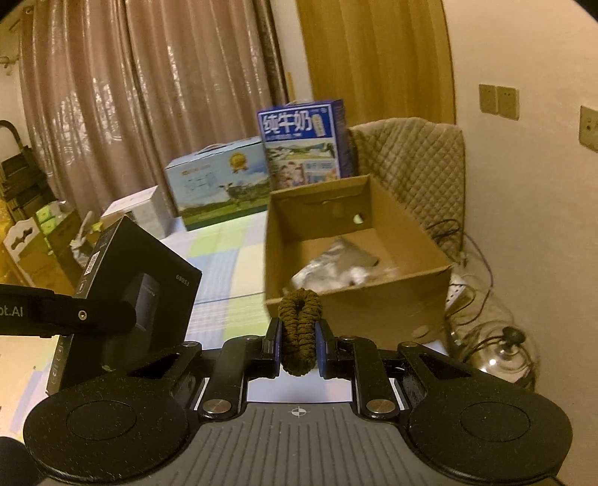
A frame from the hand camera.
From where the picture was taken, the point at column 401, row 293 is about 29.3 cm away.
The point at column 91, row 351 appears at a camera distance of 12.1 cm.
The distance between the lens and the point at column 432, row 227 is 92.3 cm.
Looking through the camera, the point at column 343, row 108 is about 67.6 cm away.
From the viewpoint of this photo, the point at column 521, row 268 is 65.1 cm away.
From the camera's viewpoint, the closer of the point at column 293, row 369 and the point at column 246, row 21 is the point at column 293, row 369.
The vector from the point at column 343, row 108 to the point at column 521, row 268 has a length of 70.8 cm.
